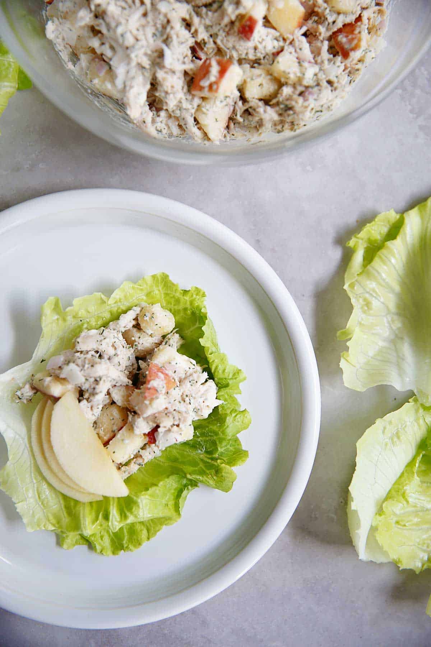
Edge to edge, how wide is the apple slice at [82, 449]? About 2.6 centimeters
